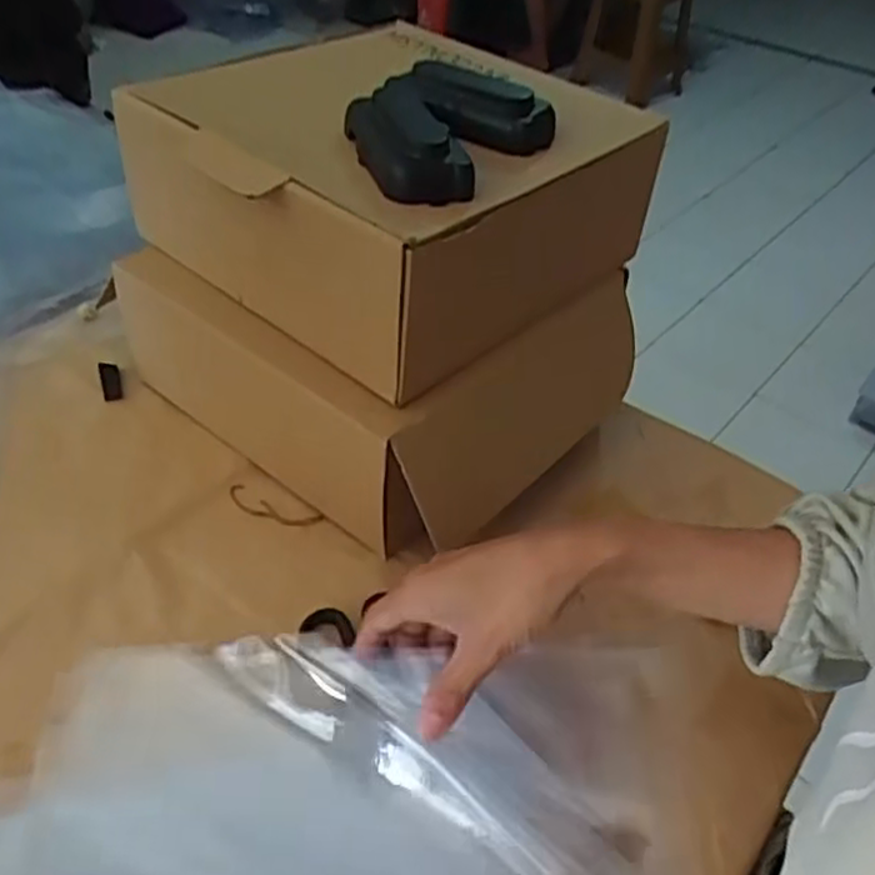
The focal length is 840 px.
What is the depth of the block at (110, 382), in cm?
64.8
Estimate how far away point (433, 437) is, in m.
0.56
